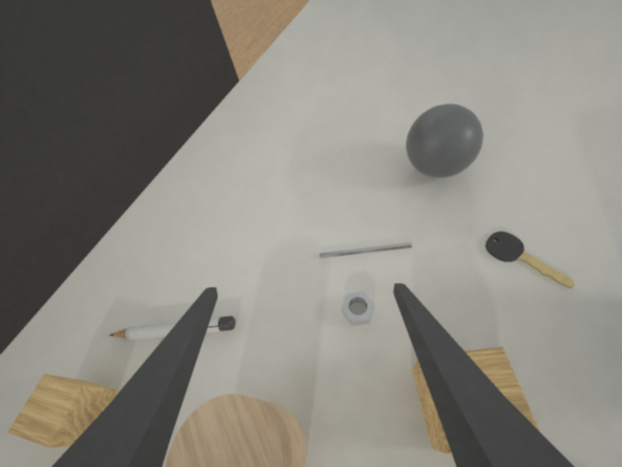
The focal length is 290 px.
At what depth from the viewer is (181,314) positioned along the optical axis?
21.9 cm

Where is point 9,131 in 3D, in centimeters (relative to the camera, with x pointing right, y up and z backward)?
(-40.6, 13.7, -39.5)

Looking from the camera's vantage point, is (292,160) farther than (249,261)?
Yes

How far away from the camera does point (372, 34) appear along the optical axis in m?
0.410

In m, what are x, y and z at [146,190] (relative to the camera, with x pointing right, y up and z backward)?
(-0.169, 0.044, -0.301)

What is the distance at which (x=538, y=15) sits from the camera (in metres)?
0.374

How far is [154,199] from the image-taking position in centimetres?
29.1

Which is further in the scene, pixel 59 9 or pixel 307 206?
pixel 59 9

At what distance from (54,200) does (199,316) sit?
50.0cm

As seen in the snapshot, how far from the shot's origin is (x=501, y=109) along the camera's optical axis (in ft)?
0.947

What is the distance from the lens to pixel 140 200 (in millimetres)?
294

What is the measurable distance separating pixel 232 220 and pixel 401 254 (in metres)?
0.147

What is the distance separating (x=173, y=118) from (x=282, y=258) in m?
0.548

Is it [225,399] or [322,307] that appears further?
[322,307]

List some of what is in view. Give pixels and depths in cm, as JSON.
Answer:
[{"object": "block", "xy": [60, 411], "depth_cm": 16.4}, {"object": "cylinder", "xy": [238, 436], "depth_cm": 12.2}, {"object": "nut", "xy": [362, 300], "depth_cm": 19.8}, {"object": "key", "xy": [515, 251], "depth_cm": 20.4}, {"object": "pen", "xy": [165, 328], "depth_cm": 20.4}, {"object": "ball", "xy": [444, 140], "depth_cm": 21.1}]

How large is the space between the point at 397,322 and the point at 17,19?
1.889 feet

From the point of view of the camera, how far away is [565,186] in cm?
23.1

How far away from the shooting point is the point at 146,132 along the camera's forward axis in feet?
1.897
